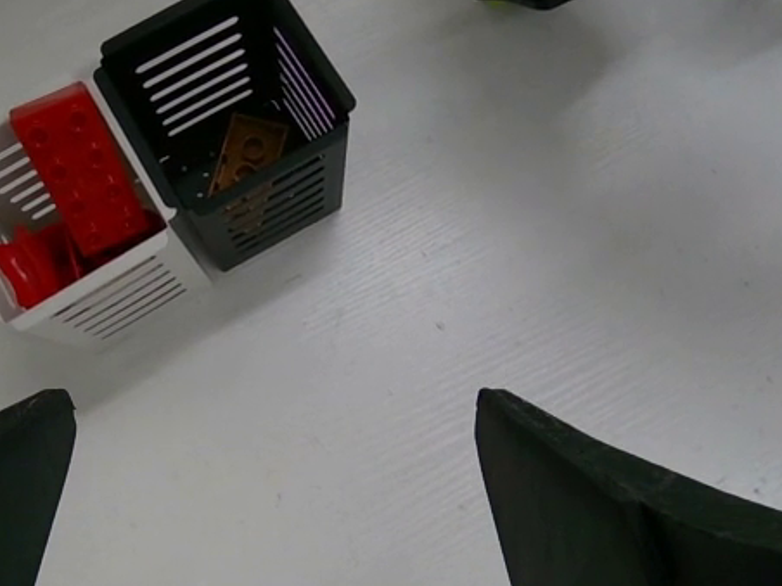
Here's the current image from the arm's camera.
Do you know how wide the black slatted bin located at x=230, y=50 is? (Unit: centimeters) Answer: 8.3cm.
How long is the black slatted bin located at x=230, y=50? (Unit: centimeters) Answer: 12.1cm.
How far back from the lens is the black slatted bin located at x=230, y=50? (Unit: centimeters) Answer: 31.5cm.
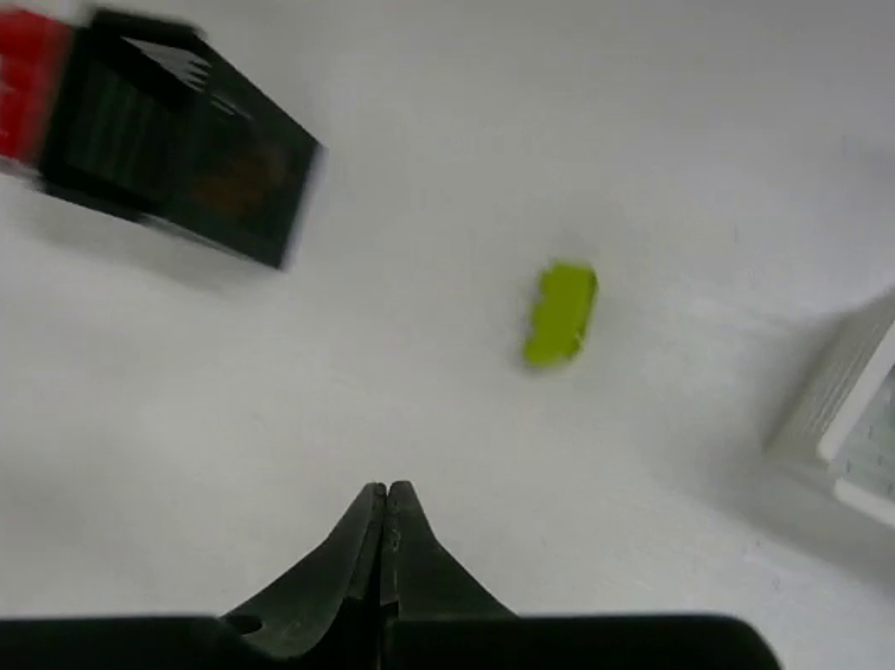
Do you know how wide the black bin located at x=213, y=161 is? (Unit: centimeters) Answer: 7.5cm.
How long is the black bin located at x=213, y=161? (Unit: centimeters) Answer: 12.4cm.
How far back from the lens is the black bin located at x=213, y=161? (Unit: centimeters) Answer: 29.6cm.
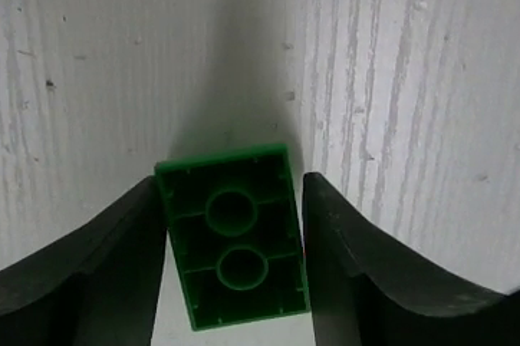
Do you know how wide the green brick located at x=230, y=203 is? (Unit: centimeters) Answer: 3.2cm.
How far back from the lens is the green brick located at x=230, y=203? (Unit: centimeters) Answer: 14.5cm.
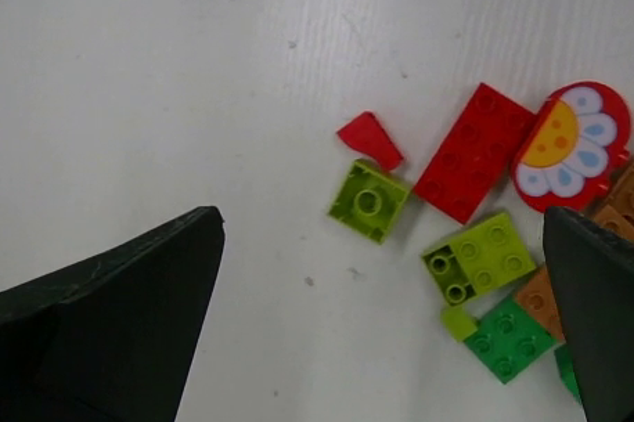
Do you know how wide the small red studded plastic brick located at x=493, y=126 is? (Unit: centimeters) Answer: 3.2cm.
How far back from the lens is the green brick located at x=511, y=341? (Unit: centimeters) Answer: 27.2cm.
